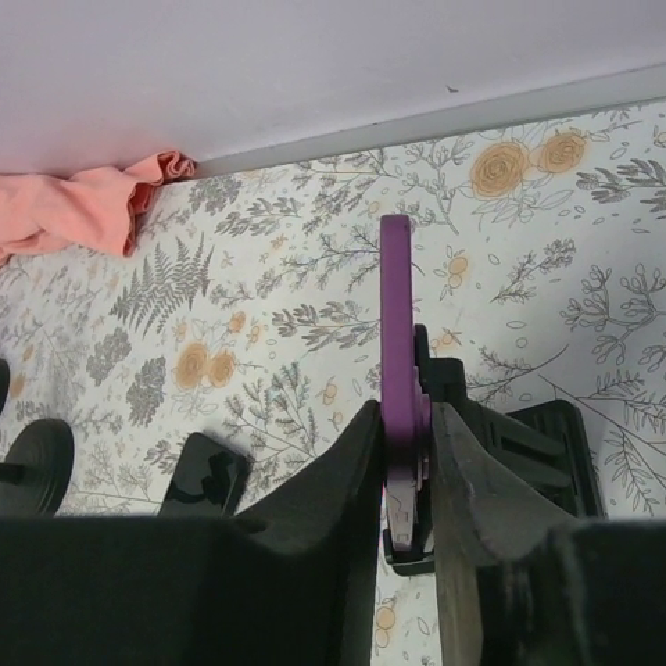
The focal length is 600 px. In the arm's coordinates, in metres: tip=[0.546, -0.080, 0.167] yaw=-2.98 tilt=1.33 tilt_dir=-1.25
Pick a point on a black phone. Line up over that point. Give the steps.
Black phone: at (204, 491)
Where the gripper would land: (607, 495)
Gap right in the picture ≈ -0.275 m
Gap up in the picture ≈ 0.026 m
Picture right, in the arm's axes = (cos(yaw), sin(yaw)) = (cos(-2.98), sin(-2.98)) = (-0.987, -0.161)
Picture up, in the arm's axes = (-sin(yaw), cos(yaw)) = (0.161, -0.987)
Move = gap right * picture right + gap up * picture up = -0.275 * (-0.987, -0.161) + 0.026 * (0.161, -0.987) = (0.276, 0.019) m
Goal = tip + move = (0.546, -0.080) + (0.276, 0.019) = (0.822, -0.061) m
Distance to move = sqrt(0.276^2 + 0.019^2) = 0.277 m
Lined up before the move (within 0.02 m)? 0.277 >= 0.02, so no
